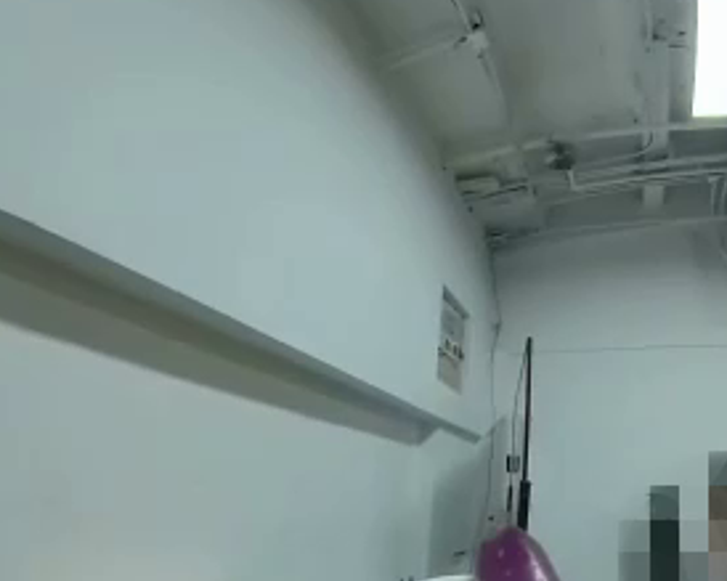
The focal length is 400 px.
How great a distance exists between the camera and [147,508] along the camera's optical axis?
87.5 cm

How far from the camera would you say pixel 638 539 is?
1789 mm

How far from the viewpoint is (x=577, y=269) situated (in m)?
2.851

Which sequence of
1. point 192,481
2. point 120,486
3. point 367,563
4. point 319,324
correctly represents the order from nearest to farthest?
point 120,486 < point 192,481 < point 319,324 < point 367,563

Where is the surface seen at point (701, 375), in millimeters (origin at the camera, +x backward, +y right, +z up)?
(-2063, 2194, -405)

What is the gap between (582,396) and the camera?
95.38 inches

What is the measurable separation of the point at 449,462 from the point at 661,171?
2.371 m

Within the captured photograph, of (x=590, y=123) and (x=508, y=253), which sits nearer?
(x=590, y=123)

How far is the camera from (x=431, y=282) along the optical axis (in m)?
2.166

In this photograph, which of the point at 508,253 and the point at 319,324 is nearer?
the point at 319,324

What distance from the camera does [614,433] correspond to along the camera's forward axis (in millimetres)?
2195

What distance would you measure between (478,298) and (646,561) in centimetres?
210.9

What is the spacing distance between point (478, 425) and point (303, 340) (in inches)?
69.35

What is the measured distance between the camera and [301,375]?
1.464 metres

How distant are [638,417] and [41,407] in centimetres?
292.9

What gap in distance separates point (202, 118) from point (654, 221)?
2927mm

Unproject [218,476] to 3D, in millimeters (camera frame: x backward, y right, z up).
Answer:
(-1076, -445, -525)

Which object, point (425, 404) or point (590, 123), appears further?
point (590, 123)

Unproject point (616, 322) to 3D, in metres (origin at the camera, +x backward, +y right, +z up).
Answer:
(-2.529, 1.766, -0.134)

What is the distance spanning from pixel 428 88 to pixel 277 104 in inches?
46.87

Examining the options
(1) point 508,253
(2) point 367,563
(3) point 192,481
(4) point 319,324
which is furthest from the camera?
(1) point 508,253

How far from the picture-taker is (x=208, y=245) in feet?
3.417

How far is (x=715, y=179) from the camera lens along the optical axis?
2.175m
